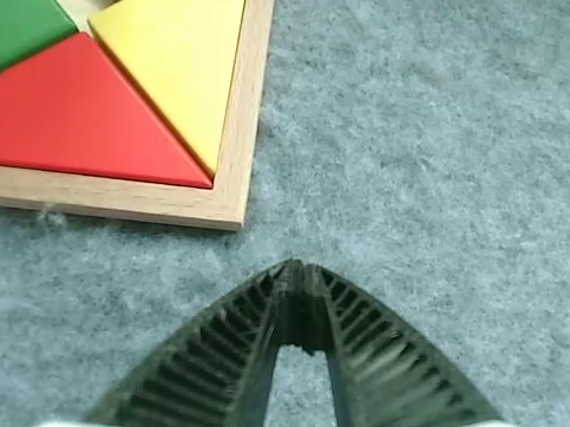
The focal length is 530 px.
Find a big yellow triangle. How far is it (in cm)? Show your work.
Position in the image: (171, 33)
Edges: (95, 33), (235, 57)
Size in pixels = √((235 - 95)² + (57 - 33)²) = 142 px
True size ≈ 4.5 cm
Depth = focal length × true size / size in pixels = 530 × 4.5 / 142 = 16.8 cm
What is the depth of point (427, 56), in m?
0.204
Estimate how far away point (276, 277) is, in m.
0.121
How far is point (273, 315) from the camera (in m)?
0.106
